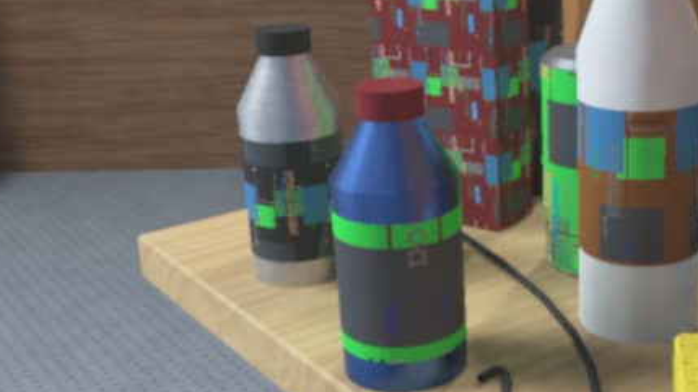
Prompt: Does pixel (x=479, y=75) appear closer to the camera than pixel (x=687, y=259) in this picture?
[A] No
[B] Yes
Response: [A]

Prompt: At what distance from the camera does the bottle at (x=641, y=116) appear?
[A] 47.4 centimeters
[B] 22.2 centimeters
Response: [A]

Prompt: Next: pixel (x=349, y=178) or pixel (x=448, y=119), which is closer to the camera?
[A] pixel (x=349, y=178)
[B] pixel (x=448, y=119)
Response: [A]

